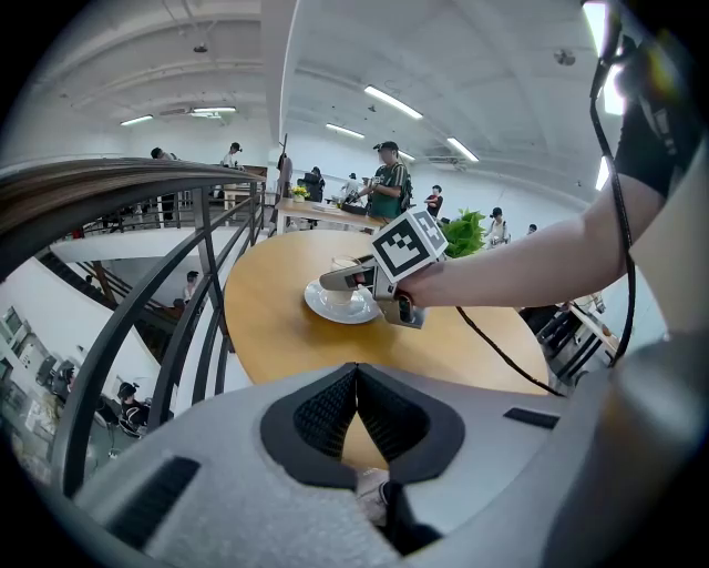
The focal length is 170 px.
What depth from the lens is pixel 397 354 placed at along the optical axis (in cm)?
25.0

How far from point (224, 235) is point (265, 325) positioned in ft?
9.454

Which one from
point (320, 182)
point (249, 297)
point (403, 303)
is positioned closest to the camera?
point (403, 303)

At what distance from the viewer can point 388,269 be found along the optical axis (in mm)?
202

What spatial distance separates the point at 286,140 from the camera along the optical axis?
1.981 meters

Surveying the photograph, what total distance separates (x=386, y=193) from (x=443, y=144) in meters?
4.909

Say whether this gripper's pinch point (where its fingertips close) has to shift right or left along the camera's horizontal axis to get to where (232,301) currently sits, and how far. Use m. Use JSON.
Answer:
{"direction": "left", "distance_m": 0.225}

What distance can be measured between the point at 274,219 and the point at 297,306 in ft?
8.619

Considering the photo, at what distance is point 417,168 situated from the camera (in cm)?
607.0

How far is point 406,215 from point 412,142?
708.0cm

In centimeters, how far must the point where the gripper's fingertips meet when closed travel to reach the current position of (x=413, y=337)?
21.3

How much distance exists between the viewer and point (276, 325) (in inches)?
9.62

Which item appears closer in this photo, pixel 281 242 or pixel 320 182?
pixel 281 242

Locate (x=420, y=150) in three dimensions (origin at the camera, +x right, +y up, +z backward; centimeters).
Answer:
(254.5, 512.8, -522.0)

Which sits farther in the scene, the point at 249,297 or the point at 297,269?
the point at 297,269

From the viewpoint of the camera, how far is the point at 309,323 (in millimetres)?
266

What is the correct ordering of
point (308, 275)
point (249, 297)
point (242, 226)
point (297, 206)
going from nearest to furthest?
point (249, 297), point (308, 275), point (242, 226), point (297, 206)

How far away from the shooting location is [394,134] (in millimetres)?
4567

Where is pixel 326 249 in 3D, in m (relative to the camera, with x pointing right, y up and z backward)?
(-0.099, 0.120, -0.578)

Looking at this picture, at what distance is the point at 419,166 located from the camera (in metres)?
5.979

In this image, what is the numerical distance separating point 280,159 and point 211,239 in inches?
94.83

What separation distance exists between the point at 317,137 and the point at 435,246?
6.877 m

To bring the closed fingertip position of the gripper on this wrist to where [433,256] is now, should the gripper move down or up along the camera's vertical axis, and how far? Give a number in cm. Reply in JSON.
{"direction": "up", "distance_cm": 8.2}

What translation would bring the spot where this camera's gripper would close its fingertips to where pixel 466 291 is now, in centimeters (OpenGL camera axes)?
(13.3, 4.3, -7.8)

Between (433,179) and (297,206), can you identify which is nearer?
(297,206)

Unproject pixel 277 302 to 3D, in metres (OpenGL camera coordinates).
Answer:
(-0.140, -0.035, -0.290)

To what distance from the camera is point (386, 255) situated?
0.652ft
